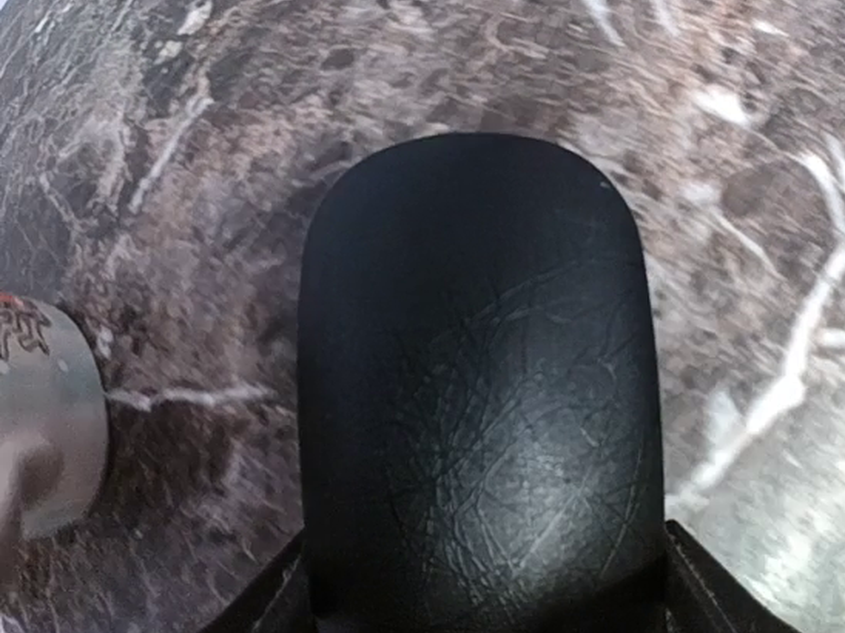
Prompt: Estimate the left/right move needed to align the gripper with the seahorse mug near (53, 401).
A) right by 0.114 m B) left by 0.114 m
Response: B

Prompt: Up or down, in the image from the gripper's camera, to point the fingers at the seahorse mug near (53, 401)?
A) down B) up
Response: B

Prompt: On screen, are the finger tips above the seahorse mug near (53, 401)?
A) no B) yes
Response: A

